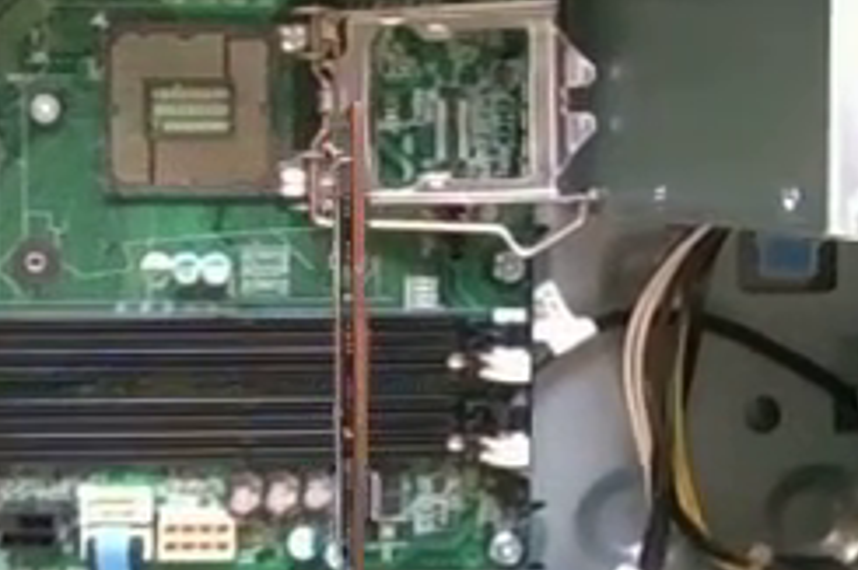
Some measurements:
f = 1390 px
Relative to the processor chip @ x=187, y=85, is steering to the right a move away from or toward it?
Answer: away from
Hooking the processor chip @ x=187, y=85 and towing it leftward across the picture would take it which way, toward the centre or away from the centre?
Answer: away from the centre
